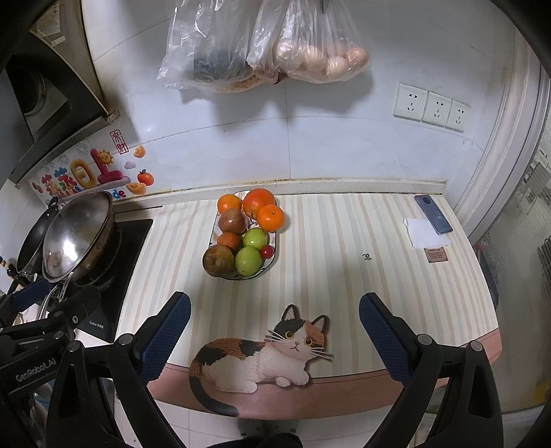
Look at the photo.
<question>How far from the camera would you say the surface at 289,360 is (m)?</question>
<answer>It's 0.343 metres away.</answer>
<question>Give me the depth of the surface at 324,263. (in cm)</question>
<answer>About 46.2 centimetres.</answer>
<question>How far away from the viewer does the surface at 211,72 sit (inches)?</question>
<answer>Close to 10.0 inches.</answer>
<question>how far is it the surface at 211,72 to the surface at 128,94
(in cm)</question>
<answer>approx 28.0 centimetres</answer>
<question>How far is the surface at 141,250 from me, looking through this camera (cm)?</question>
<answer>I'd estimate 53.1 centimetres.</answer>
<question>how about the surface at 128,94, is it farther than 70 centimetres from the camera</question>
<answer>no</answer>
